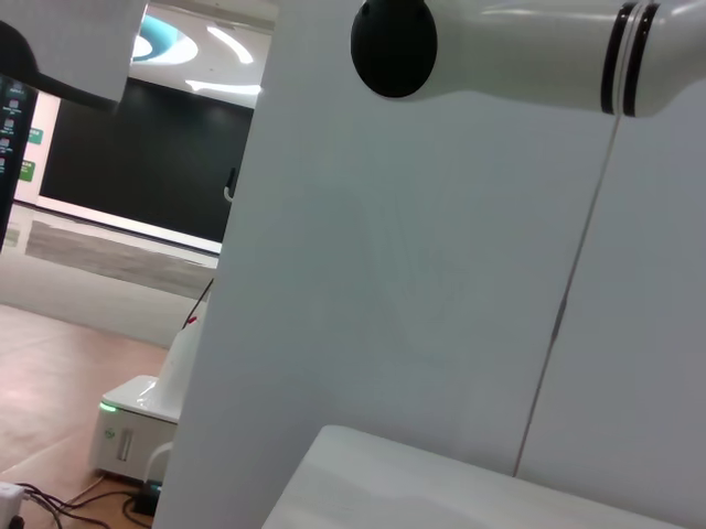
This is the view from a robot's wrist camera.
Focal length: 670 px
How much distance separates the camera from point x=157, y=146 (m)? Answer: About 4.150m.
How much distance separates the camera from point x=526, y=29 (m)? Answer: About 0.306m.
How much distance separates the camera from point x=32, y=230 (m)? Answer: About 3.975m.
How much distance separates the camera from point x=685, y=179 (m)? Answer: About 0.653m.
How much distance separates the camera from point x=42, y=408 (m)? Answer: About 2.053m.
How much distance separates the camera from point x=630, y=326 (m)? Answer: About 0.672m.
